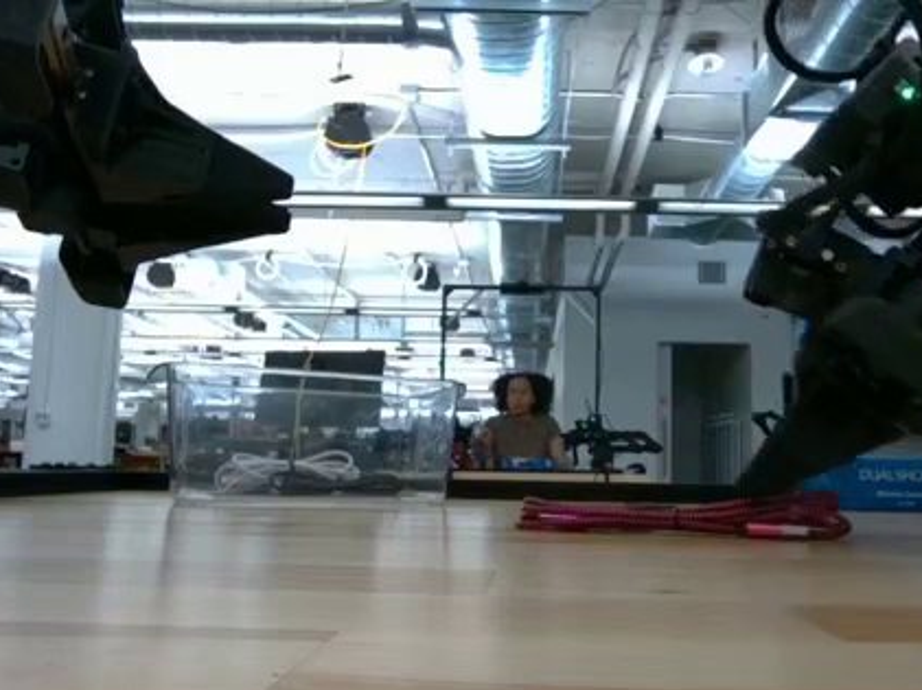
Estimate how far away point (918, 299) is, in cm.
33.8
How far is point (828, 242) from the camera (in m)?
0.338
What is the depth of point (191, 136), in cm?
29.7
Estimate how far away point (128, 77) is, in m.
0.276
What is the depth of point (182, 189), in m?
0.290
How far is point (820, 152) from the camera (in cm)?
36.4
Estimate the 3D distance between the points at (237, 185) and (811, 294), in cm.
27.2
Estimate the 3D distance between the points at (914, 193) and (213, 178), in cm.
32.0
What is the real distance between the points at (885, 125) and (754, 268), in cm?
8.6
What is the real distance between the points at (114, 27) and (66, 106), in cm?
9.4
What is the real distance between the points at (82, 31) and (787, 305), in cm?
36.0
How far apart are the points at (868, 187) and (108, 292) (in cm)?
38.5
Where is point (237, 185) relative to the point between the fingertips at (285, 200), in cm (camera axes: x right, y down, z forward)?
-1.1, 0.1, -2.8
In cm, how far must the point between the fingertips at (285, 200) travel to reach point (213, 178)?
3.8
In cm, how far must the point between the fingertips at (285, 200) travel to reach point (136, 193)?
6.4
